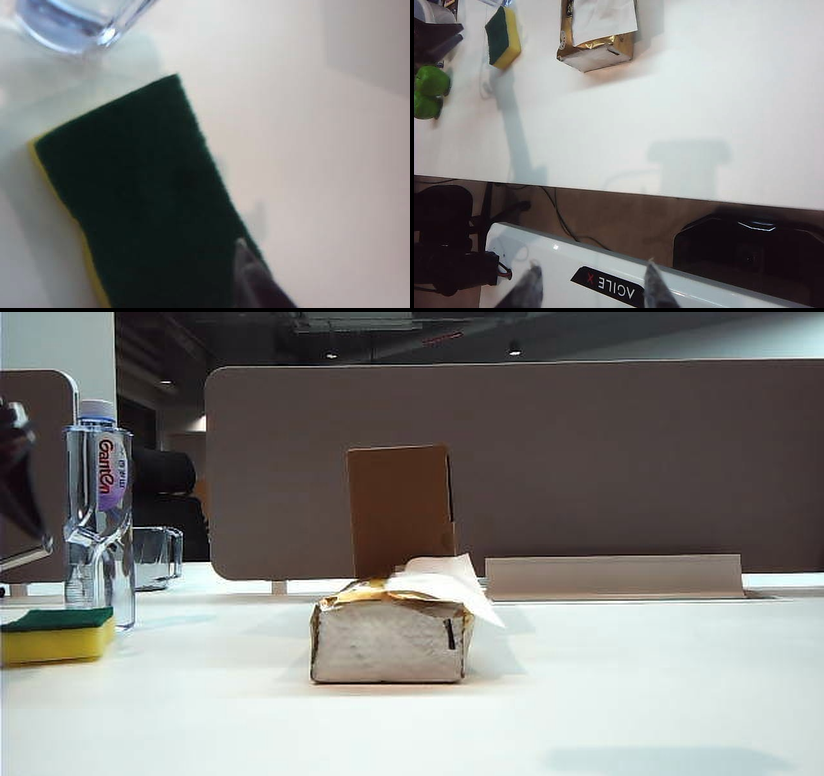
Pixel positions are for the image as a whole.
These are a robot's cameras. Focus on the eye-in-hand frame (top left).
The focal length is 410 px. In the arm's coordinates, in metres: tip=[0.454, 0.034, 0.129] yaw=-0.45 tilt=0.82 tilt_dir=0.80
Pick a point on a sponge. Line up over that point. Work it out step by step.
Sponge: at (144, 197)
Going straight down, the gripper lands at: (57, 232)
Error right in the image ≈ 0.031 m
Error up in the image ≈ 0.015 m
Image right, in the arm's axes = (cos(yaw), sin(yaw)) = (cos(-0.45), sin(-0.45)) = (0.900, -0.435)
Image up, in the arm's axes = (-sin(yaw), cos(yaw)) = (0.435, 0.900)
Move = error right · image right + error up · image up = 0.031 · (0.900, -0.435) + 0.015 · (0.435, 0.900) = (0.034, 0.000) m
New position = tip + move = (0.454, 0.034) + (0.034, 0.000) = (0.488, 0.034) m
Distance to move = √(0.034² + 0.000²) = 0.034 m
Lined up to begin with (within 0.02 m)? 0.034 ≥ 0.02, so no
